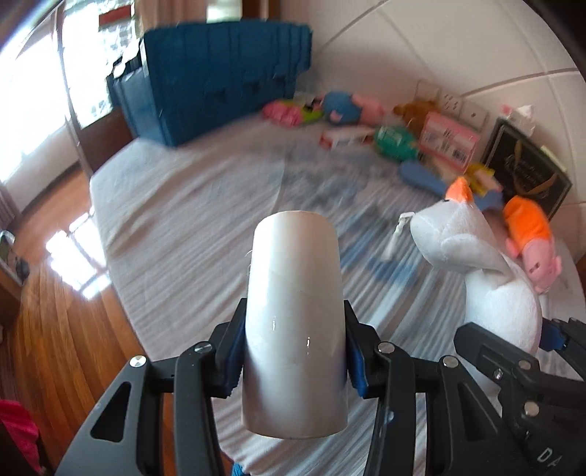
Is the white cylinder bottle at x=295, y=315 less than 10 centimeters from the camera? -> Yes
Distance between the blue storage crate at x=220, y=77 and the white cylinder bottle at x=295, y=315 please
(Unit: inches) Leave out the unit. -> 21.0
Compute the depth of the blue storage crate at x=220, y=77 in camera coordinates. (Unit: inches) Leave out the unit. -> 15.0
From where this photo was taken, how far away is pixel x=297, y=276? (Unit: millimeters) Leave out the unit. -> 87
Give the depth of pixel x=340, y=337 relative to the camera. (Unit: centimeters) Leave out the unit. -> 8.2
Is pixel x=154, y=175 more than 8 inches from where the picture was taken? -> Yes
